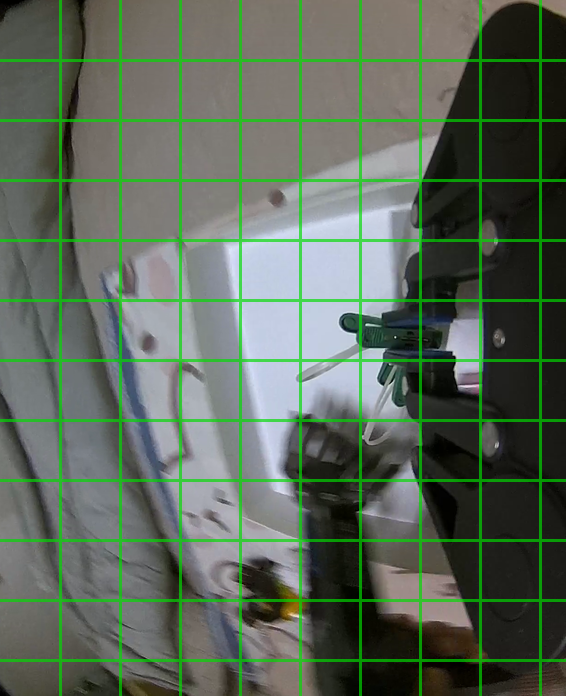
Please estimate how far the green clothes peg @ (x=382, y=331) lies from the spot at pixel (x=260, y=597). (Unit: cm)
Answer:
40.7 centimeters
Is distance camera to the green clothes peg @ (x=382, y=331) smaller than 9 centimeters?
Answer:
no
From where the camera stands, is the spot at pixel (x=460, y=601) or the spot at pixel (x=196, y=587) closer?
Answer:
the spot at pixel (x=460, y=601)
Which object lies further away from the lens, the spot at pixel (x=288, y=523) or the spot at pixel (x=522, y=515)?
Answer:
the spot at pixel (x=288, y=523)
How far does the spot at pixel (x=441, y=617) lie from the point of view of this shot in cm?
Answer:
26.1 centimeters
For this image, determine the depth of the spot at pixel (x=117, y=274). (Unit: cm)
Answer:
40.1 centimeters
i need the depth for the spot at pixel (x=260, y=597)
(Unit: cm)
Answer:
35.6 centimeters
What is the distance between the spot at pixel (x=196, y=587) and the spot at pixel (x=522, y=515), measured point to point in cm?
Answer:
84.5 centimeters
